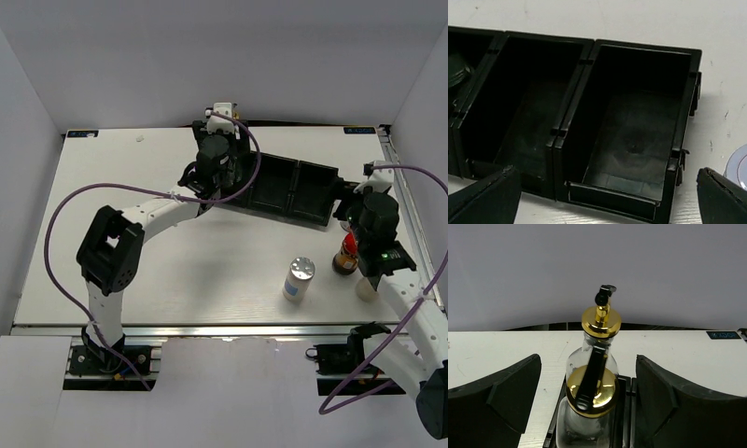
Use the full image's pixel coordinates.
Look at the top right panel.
Q1. so is the tray at <631, 201> left of the tool tip or what
A1. no

Q2. The tray at <631, 201> — how far ahead of the fingertips along the approach axis?
A2. 7.4cm

